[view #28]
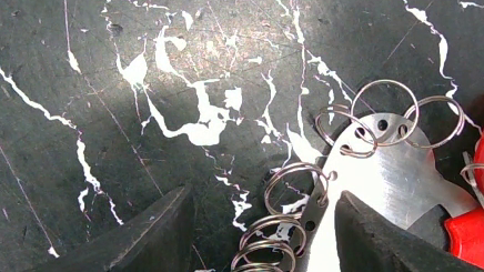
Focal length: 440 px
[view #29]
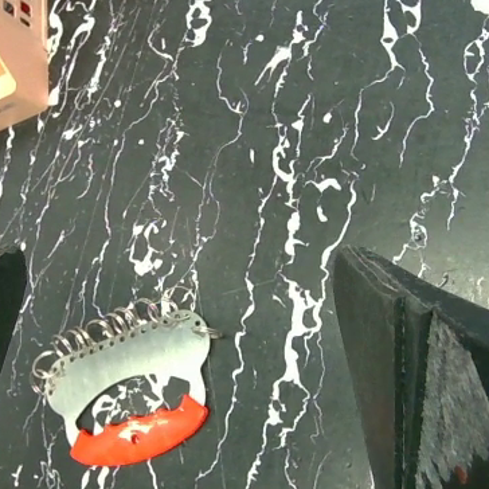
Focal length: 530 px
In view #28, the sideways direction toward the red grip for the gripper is right.
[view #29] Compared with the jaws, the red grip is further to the left in the image.
